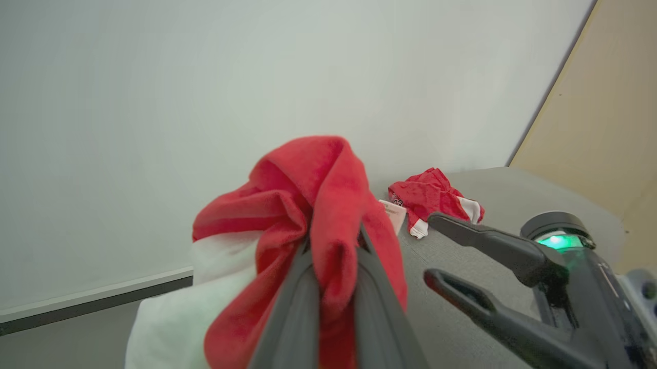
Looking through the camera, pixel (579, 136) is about 48.1 in away.
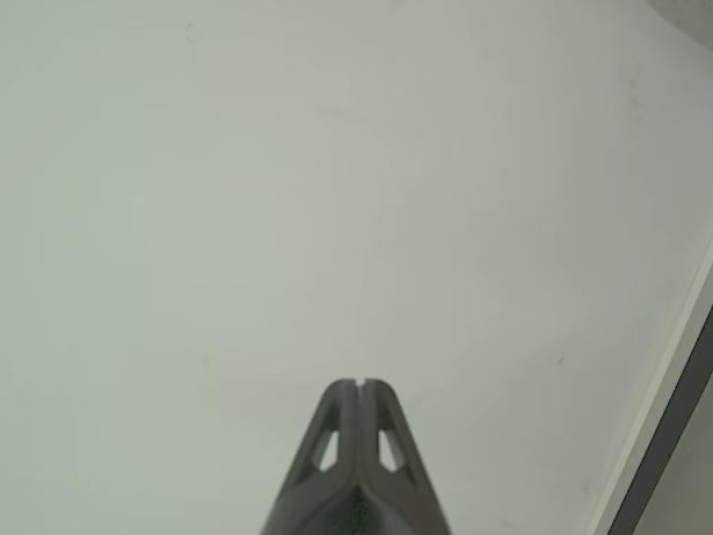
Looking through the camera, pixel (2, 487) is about 27.1 in away.
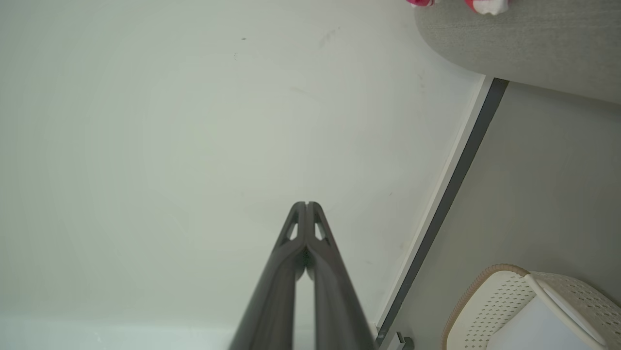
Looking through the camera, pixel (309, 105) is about 20.9 in away.
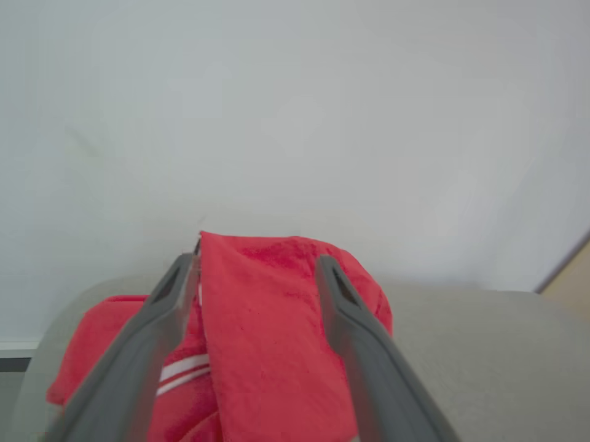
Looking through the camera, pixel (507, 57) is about 18.5 in away.
